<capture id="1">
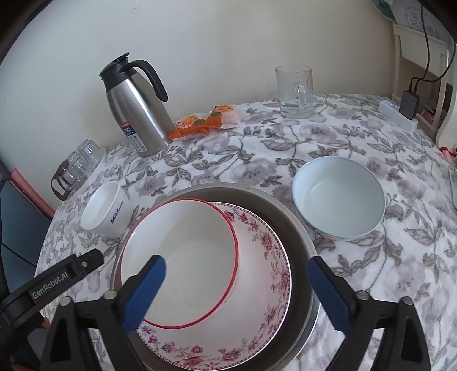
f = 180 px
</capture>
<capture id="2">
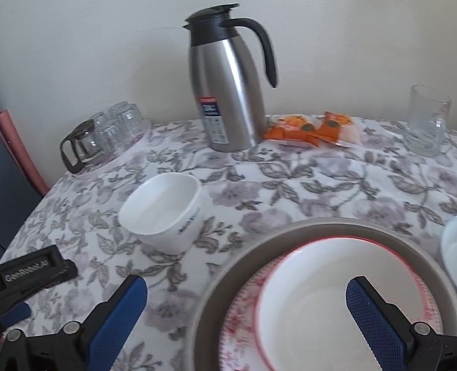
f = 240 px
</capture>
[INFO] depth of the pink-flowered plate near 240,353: 15.6 centimetres
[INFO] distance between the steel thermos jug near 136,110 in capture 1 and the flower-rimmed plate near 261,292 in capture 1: 43.3 centimetres
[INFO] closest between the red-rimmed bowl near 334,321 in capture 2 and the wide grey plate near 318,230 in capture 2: the red-rimmed bowl
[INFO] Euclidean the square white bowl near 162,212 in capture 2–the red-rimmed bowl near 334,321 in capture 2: 29.1 centimetres
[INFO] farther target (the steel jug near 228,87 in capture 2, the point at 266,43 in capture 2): the steel jug near 228,87 in capture 2
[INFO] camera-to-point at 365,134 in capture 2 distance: 41.1 centimetres
